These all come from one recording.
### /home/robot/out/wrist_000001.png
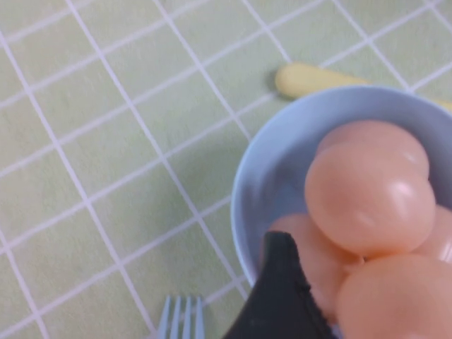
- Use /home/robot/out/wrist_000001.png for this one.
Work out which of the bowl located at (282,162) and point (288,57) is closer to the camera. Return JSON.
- {"value": "bowl located at (282,162)"}
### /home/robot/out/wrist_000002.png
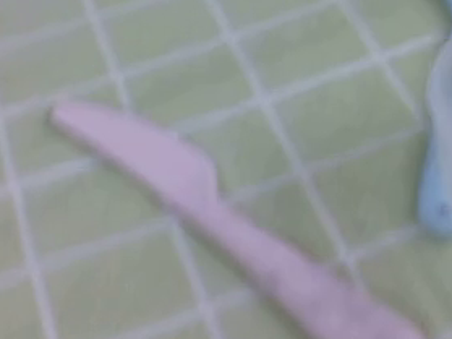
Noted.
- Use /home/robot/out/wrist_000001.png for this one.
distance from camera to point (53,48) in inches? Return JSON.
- {"value_in": 11}
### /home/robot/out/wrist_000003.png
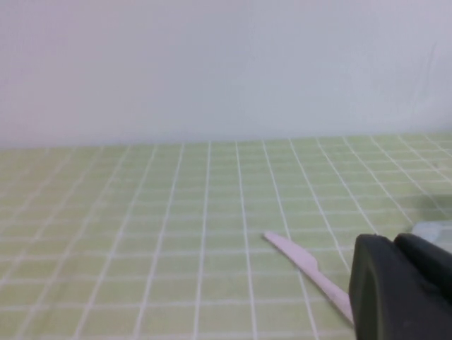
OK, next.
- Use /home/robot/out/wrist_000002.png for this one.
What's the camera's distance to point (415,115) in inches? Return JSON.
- {"value_in": 14}
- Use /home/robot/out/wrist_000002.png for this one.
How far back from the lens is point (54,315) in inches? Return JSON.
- {"value_in": 13}
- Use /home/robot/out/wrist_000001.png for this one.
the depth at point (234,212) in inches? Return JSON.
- {"value_in": 7}
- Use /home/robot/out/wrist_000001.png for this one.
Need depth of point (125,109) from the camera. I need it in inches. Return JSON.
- {"value_in": 11}
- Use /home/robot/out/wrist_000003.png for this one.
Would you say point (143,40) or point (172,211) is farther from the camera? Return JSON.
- {"value": "point (143,40)"}
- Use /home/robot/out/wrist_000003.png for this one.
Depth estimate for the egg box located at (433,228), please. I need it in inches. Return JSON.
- {"value_in": 19}
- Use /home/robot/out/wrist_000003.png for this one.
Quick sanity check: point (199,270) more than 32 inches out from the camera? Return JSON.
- {"value": false}
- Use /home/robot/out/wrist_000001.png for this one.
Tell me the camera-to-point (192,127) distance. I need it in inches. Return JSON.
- {"value_in": 10}
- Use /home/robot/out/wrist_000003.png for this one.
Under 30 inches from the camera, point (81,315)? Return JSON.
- {"value": true}
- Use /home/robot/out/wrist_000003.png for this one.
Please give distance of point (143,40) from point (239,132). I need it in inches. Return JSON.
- {"value_in": 9}
